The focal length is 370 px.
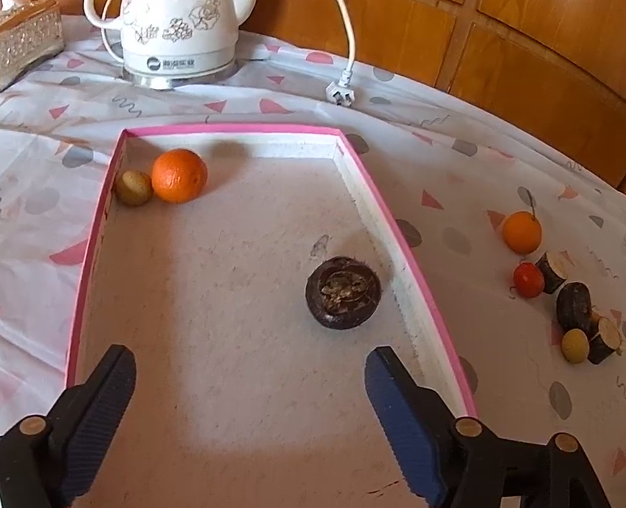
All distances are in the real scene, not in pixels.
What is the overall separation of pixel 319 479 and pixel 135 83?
1.424 ft

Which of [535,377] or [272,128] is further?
[272,128]

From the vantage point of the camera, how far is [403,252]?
0.227 meters

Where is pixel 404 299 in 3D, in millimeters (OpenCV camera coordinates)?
(57, 28, 224)

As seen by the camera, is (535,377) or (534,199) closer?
(535,377)

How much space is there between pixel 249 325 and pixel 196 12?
335 mm

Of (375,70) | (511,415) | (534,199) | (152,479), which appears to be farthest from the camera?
(375,70)

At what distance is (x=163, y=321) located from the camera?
0.615ft

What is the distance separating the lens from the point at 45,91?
333 mm

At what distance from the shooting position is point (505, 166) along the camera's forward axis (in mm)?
384

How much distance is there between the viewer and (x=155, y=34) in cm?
32.7

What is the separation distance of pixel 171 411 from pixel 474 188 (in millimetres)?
349

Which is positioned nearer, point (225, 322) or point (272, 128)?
point (225, 322)

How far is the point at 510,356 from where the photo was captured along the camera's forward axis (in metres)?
0.231

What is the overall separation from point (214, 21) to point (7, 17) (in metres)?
0.316

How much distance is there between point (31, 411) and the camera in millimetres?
134

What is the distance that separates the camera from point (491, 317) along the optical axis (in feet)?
0.821

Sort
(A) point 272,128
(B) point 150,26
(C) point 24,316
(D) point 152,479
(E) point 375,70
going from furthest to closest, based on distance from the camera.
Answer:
1. (E) point 375,70
2. (B) point 150,26
3. (A) point 272,128
4. (C) point 24,316
5. (D) point 152,479

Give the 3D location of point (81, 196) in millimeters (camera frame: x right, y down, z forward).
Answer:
(-173, -44, 240)

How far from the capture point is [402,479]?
6.23 inches

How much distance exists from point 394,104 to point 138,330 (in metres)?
0.411

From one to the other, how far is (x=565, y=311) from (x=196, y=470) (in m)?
0.293

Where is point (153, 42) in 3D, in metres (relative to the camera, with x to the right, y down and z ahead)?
(-0.165, -0.235, 0.333)
